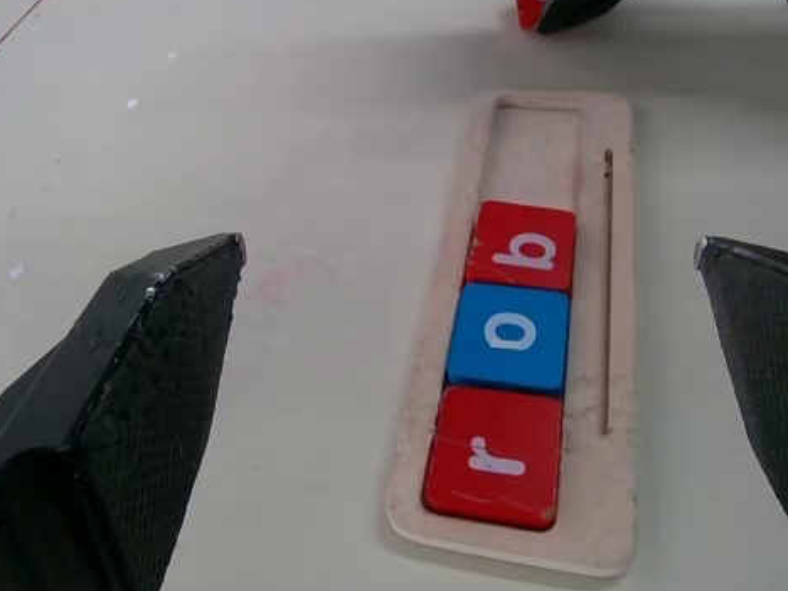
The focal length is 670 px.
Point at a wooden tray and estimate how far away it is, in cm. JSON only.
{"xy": [554, 150], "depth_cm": 23.2}
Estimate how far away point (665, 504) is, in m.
0.154
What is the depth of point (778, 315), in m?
0.080
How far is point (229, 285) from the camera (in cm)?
9.4
